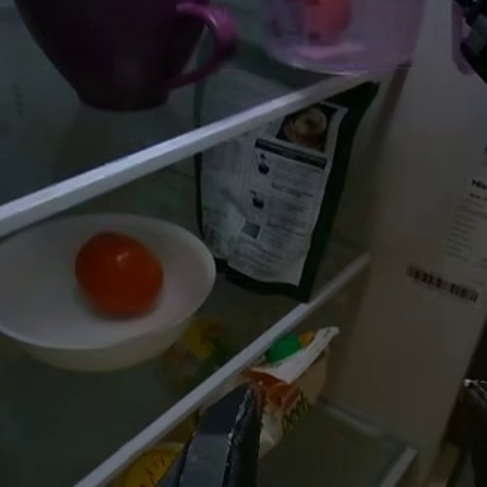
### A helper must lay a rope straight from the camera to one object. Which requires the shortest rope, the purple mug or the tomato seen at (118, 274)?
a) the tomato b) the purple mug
b

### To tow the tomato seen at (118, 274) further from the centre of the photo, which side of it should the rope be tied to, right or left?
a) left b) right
a

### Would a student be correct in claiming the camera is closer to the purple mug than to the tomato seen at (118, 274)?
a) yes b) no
a

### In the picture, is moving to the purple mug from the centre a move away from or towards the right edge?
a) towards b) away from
b

